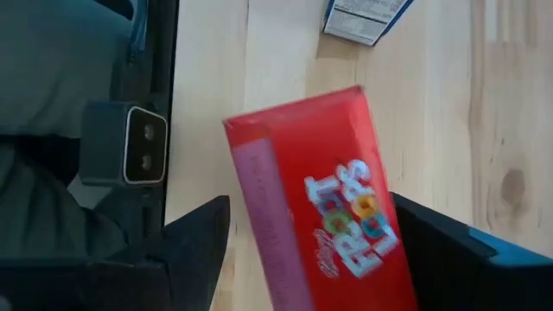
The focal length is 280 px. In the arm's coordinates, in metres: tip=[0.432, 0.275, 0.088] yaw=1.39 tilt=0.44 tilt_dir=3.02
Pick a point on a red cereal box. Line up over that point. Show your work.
Red cereal box: at (315, 203)
Going straight down, the gripper lands at: (308, 203)
Offset right in the image ≈ 0.000 m
Offset up in the image ≈ 0.003 m
Image right, in the arm's axes = (cos(yaw), sin(yaw)) = (cos(1.39), sin(1.39)) = (0.180, 0.984)
Image up, in the arm's axes = (-sin(yaw), cos(yaw)) = (-0.984, 0.180)
Move = offset right × image right + offset up × image up = 0.000 × (0.180, 0.984) + 0.003 × (-0.984, 0.180) = (-0.003, 0.001) m
Goal = tip + move = (0.432, 0.275) + (-0.003, 0.001) = (0.429, 0.276) m
Length of the move = √((-0.003)² + 0.001²) = 0.003 m
Lined up to begin with (within 0.02 m)? 0.003 < 0.02, so yes
